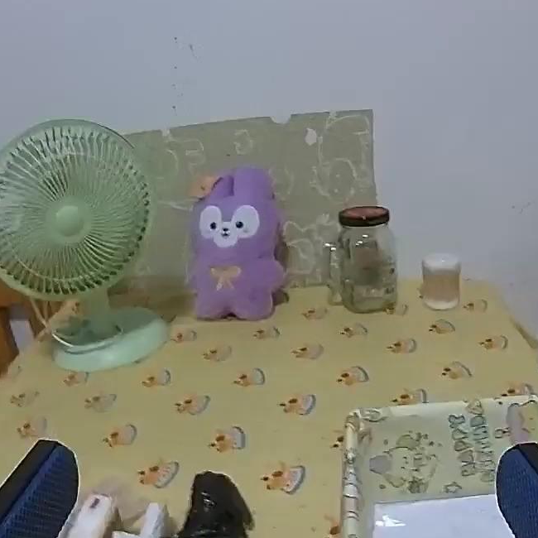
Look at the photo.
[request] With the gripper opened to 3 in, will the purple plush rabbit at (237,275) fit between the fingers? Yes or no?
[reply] No.
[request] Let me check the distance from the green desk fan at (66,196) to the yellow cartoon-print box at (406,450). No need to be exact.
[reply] 43 cm.
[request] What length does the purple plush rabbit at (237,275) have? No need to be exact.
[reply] 22 cm.
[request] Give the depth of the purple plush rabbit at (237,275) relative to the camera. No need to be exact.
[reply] 71 cm.
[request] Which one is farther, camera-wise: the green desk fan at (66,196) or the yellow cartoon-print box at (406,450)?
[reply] The green desk fan.
